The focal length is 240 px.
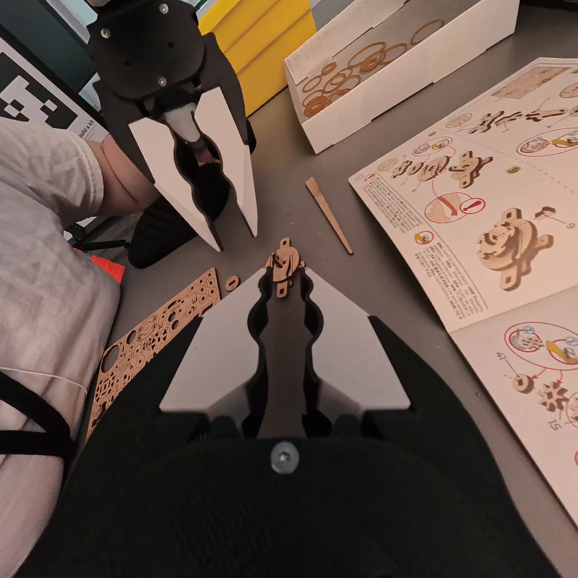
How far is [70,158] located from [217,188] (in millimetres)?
198

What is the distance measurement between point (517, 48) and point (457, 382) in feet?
0.81

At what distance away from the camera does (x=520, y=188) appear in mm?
118

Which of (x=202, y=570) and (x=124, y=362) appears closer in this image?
(x=202, y=570)

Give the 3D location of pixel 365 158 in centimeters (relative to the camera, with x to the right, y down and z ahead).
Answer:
(6.6, -11.3, 20.9)

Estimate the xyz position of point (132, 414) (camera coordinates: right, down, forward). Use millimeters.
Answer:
(-40, 32, 62)

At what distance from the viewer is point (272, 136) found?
0.32 metres

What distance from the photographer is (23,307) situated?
0.22 m

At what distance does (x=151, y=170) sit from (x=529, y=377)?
0.24 meters

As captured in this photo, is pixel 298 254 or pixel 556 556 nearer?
pixel 556 556

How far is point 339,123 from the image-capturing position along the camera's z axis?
8.82 inches

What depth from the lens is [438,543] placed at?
0.04 m

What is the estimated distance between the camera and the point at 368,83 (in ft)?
0.66

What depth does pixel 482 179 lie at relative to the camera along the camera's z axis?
0.431 feet

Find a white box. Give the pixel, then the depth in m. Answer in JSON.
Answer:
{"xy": [373, 113], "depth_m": 0.221}

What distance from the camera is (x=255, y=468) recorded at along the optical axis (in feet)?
0.16

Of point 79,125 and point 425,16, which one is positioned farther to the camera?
point 79,125

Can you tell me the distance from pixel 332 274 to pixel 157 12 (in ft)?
0.67
